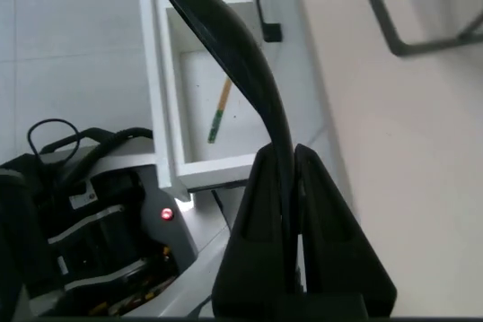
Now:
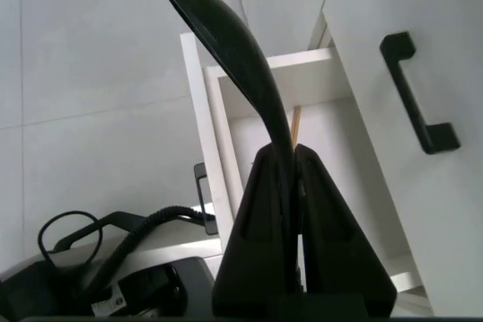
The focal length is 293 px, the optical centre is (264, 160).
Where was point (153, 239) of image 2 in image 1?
[119, 149]
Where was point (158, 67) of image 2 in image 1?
[138, 17]
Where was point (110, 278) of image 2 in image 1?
[84, 175]
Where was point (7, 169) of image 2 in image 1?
[2, 98]
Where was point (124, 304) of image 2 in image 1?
[95, 198]
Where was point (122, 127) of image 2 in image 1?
[104, 68]
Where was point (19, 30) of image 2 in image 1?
out of view
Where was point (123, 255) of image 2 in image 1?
[95, 158]
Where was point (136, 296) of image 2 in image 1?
[105, 193]
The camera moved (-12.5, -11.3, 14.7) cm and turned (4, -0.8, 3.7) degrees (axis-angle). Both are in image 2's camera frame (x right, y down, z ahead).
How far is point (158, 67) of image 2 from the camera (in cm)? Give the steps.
Same point in image 1: (138, 17)
Lens distortion: small
Corrected for the turn = (138, 17) rotated by (-4, 0.8, -3.7) degrees = (138, 50)
Parallax in x = 138 - 158 = -20 px
Pixels from centre = 138 - 264 = -126 px
Depth = (focal length * move right - pixels from centre * move ahead) / parallax = (293 * (-12.5) - (-126) * 14.7) / (-20) = (-3662.5 - (-1852.2)) / (-20) = -1810.3 / (-20) = 90.5 cm
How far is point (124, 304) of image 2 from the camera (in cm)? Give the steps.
Same point in image 1: (95, 198)
Lens distortion: small
Corrected for the turn = (95, 198) rotated by (-4, 0.8, -3.7) degrees = (102, 229)
Parallax in y = 229 - 304 = -75 px
Pixels from centre = 229 - 160 = 69 px
Depth = (focal length * move down - pixels from centre * move ahead) / parallax = (293 * (-11.3) - 69 * 14.7) / (-75) = (-3310.9 - 1014.3) / (-75) = -4325.2 / (-75) = 57.7 cm
